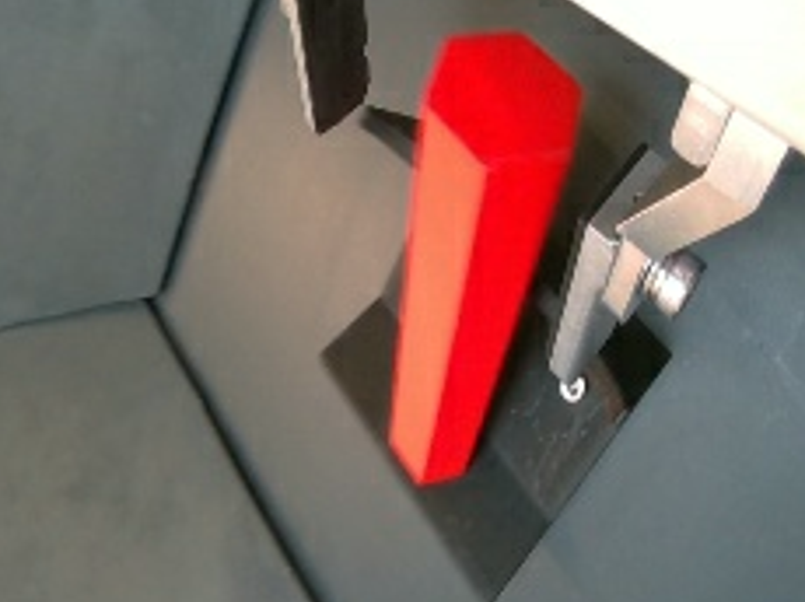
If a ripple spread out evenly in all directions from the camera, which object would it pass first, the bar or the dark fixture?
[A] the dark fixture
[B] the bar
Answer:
[B] the bar
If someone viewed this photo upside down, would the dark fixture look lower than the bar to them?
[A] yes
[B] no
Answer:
[B] no
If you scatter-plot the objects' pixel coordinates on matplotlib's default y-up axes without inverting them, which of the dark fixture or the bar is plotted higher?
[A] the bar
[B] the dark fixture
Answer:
[B] the dark fixture
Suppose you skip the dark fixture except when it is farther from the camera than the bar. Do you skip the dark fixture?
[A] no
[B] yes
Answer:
[A] no
